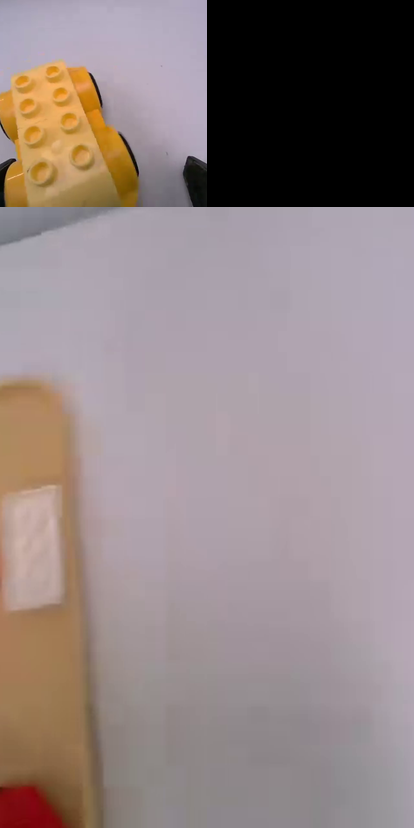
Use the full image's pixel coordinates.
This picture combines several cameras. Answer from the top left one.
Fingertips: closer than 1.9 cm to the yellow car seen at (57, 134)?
Nope.
